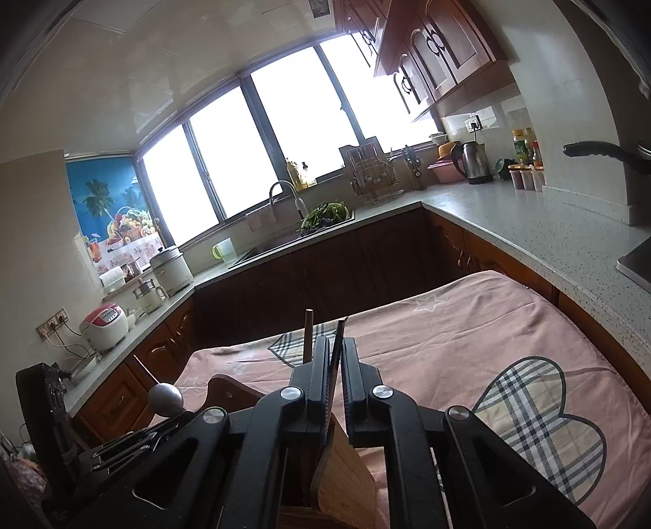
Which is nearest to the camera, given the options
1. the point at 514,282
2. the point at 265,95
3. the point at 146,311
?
the point at 514,282

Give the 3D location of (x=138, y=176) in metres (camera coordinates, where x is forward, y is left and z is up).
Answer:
(1.806, 1.932, 1.034)

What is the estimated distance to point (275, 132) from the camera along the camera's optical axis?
5.716ft

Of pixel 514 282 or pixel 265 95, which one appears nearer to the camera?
pixel 514 282

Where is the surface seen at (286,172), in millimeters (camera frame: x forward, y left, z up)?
(1843, 354, 845)

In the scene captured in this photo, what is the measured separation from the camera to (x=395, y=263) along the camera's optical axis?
49.77 inches

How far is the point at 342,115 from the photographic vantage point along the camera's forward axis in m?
1.652

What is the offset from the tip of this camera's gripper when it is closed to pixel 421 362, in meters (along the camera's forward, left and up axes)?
(0.205, -0.130, -0.085)

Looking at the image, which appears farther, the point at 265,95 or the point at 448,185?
the point at 265,95

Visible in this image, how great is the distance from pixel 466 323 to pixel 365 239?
2.995 ft

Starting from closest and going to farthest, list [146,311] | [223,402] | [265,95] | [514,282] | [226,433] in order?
[226,433]
[223,402]
[514,282]
[146,311]
[265,95]

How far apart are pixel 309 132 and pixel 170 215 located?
5.053 feet

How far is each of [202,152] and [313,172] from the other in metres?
1.063

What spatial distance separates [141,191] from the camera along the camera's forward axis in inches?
72.67

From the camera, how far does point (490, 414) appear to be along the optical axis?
20.7 centimetres

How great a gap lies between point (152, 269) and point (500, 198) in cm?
202.2

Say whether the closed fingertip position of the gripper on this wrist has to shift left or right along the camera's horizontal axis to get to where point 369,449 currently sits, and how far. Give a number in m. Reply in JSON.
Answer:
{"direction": "right", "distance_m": 0.043}

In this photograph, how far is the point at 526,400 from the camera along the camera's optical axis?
19.0 cm

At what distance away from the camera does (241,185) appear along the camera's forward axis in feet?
6.317

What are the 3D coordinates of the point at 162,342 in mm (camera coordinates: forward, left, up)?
(1077, 888, -333)

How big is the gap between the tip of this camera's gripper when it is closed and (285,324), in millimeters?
1391

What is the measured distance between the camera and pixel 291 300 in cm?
140.8

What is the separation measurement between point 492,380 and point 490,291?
20.1 cm

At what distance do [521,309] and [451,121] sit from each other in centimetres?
169.8

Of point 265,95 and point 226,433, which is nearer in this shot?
point 226,433

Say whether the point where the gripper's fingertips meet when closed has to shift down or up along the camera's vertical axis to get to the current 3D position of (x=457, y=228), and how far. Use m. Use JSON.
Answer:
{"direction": "up", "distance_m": 0.210}

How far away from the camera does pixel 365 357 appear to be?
39.5 cm
